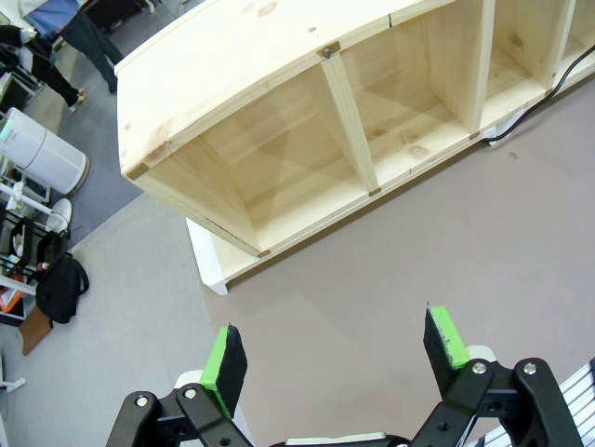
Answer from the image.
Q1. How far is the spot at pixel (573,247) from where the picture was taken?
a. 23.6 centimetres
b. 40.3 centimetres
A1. b

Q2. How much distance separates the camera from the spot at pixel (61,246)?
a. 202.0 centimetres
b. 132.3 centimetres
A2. a

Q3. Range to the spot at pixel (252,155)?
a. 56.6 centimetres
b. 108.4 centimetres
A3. a

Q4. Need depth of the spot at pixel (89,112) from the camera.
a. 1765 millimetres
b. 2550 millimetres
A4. b

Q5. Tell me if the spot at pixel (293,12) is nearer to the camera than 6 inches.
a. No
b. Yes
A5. a

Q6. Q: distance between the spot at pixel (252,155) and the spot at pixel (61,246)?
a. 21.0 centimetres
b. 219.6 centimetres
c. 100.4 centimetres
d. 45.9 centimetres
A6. b

